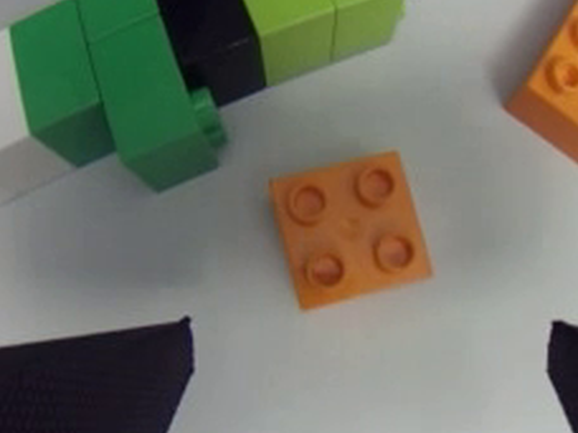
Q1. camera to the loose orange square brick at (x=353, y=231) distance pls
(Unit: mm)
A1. 130

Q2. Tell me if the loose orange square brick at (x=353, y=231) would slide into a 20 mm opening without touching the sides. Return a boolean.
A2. False

